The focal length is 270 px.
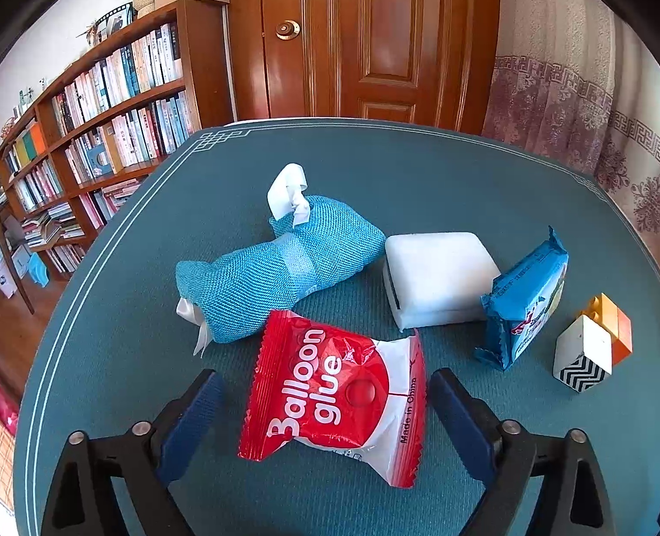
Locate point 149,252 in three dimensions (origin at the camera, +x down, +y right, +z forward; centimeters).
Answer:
(-1.5, -14.0, 17.6)

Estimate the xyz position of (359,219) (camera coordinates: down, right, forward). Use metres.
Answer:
(-0.026, 0.016, 0.142)

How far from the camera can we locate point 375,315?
0.454ft

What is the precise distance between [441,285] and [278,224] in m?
0.089

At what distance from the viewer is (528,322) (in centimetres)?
9.1

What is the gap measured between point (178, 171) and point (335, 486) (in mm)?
331

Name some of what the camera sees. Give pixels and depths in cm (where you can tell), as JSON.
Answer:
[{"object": "blue woven pouch", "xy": [278, 272], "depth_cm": 11.9}, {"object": "blue snack pack", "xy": [527, 298], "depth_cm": 9.1}, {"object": "white zigzag cube", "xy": [582, 355]}, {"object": "orange brick", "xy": [612, 326]}, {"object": "bookshelf", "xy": [87, 119]}, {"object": "white block", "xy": [436, 278], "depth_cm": 11.9}]

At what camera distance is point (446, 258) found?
0.127 m

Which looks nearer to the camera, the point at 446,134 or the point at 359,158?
the point at 359,158

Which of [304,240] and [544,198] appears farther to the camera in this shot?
[544,198]

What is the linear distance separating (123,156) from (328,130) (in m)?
0.864

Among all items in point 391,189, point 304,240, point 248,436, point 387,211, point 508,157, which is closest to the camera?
point 248,436

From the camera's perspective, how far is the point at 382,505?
7.6 centimetres

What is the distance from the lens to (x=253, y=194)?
0.723 ft

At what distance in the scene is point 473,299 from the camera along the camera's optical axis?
0.116 meters

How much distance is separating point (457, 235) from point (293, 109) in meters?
0.822

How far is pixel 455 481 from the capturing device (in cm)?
7.9

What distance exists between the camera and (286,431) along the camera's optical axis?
7.9 cm
